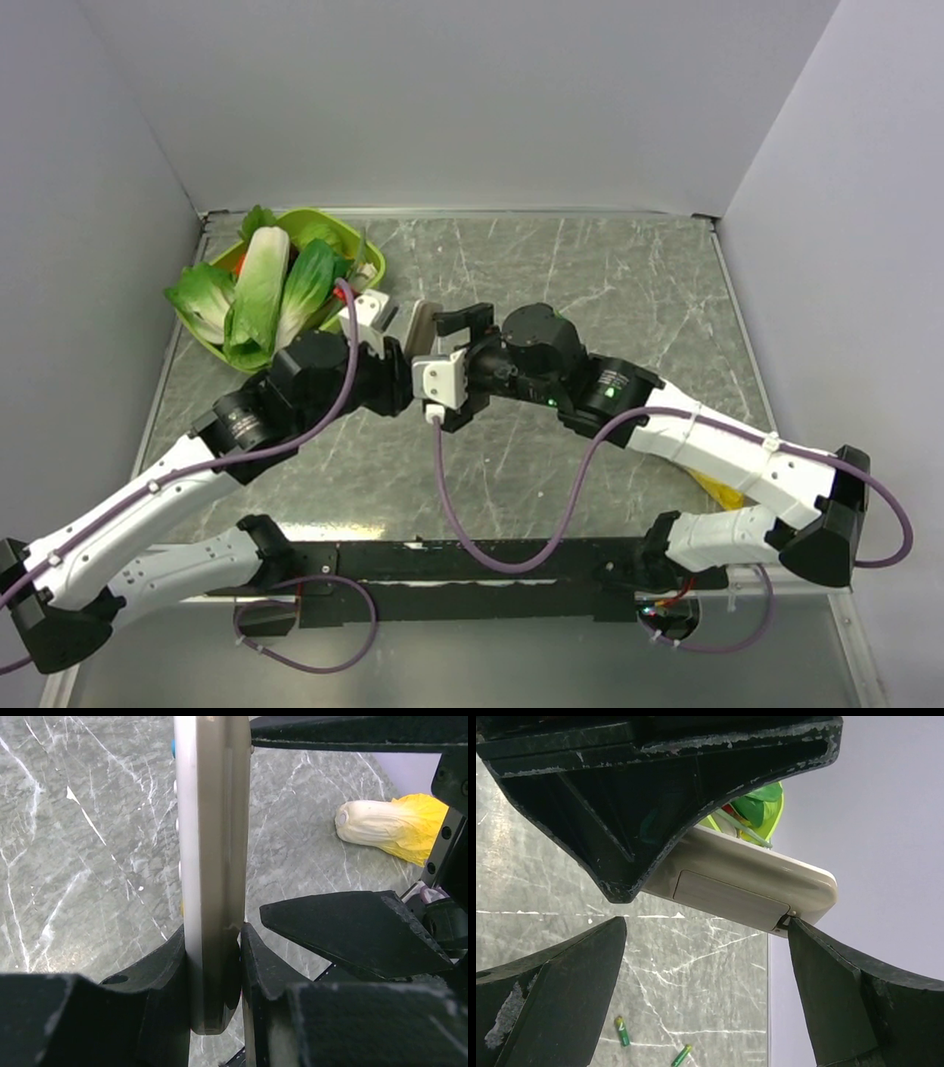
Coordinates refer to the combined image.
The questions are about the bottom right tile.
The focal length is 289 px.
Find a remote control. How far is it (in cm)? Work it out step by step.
Location: (768, 880)
Edges: (731, 920), (755, 844)
Size in pixels = √((755 - 731)² + (920 - 844)²) = 80 px
Physical size ≈ 4.1 cm
Depth = focal length × physical size / size in pixels = 289 × 4.1 / 80 = 14.8 cm
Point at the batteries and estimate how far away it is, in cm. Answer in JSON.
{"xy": [623, 1031], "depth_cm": 41.3}
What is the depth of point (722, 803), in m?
0.087
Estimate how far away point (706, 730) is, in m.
0.072
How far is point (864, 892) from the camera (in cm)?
60.3
